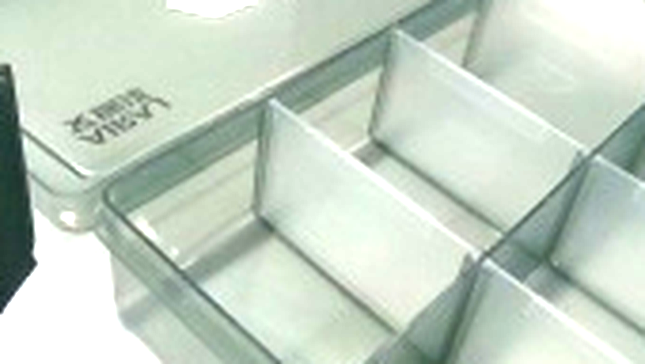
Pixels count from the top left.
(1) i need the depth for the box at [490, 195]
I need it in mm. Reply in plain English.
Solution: Approximately 229 millimeters.
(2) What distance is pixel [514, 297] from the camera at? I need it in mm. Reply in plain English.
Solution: Estimated at 170 millimeters.
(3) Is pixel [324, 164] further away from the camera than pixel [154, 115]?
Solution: no
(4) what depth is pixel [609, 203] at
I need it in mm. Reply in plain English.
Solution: 202 millimeters.
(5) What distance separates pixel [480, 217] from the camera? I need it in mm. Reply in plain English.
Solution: It's 236 millimeters away.
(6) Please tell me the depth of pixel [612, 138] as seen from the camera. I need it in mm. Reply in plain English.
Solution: Depth: 208 millimeters.
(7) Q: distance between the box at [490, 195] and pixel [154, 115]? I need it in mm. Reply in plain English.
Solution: ~95 millimeters
